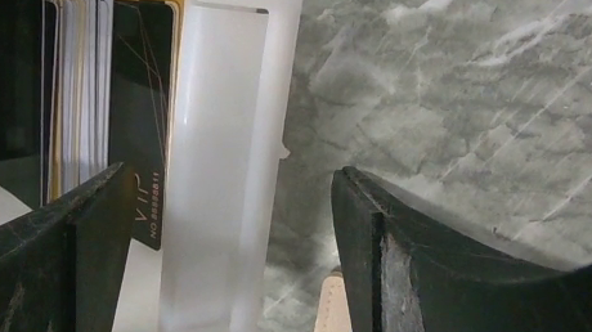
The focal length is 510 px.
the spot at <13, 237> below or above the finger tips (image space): below
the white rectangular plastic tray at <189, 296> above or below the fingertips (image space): below
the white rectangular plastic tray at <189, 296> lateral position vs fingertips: 14 mm to the left
